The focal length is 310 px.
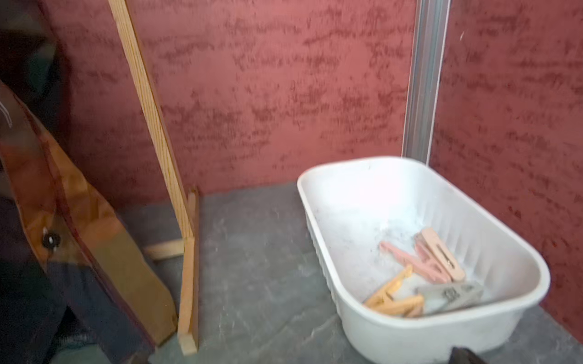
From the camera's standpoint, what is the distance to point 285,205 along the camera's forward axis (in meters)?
0.455

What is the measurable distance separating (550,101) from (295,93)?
0.300m

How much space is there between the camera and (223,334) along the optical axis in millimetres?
272

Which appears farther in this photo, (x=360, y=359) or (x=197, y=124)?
(x=197, y=124)

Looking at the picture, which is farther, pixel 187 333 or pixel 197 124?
pixel 197 124

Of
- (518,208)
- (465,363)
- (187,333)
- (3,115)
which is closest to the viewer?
(465,363)

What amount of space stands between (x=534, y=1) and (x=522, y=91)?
0.078m

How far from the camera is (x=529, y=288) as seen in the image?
21.9cm

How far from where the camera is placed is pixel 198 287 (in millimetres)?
322

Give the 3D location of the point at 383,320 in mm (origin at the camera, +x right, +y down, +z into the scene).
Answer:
(62, 88, 203)

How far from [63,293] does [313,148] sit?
36.6 cm

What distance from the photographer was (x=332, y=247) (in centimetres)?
35.9

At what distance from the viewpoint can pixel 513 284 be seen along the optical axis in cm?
23.9

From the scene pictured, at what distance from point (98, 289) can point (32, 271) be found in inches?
2.56

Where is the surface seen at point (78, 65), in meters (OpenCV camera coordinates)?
(-0.273, -0.139, 0.404)

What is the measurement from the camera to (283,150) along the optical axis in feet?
1.630

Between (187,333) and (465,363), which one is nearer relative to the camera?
(465,363)

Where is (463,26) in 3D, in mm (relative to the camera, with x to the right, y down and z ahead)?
(221, -185, 398)

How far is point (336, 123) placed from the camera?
0.497 metres

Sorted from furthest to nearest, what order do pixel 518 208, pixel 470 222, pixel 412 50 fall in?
pixel 412 50
pixel 518 208
pixel 470 222

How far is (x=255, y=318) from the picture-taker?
0.284 meters

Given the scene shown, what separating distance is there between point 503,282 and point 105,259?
33.5 cm

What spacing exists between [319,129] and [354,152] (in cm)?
7.6
